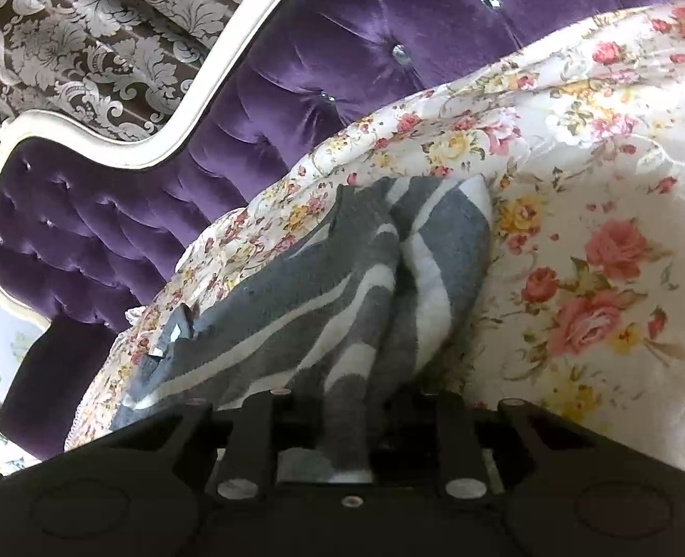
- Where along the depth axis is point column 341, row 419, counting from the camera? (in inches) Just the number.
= 3.8
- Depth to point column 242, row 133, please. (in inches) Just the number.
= 16.2
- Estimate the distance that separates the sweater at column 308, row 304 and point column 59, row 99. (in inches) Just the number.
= 23.5
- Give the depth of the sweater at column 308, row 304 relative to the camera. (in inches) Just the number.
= 7.3
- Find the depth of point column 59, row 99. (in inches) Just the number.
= 17.8
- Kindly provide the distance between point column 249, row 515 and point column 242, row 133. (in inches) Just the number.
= 16.7
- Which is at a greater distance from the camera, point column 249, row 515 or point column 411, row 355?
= point column 411, row 355
